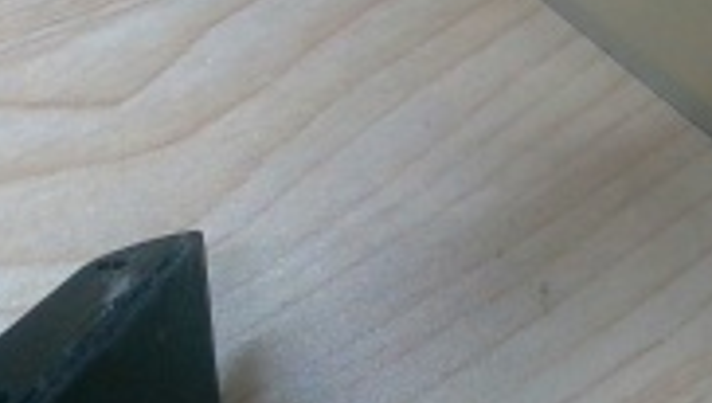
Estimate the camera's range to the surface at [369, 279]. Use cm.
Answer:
11.0 cm or so.
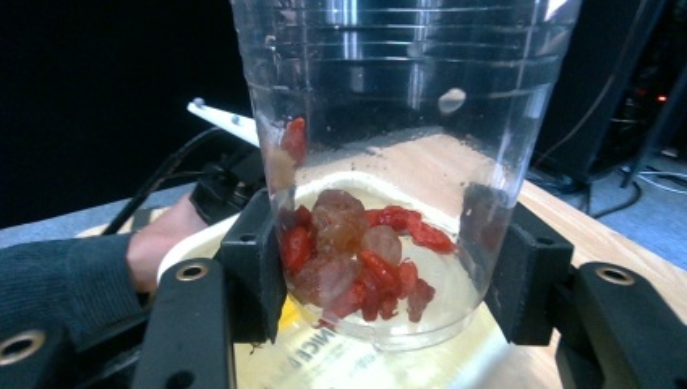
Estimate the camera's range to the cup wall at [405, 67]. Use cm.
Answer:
5.1 cm or so.
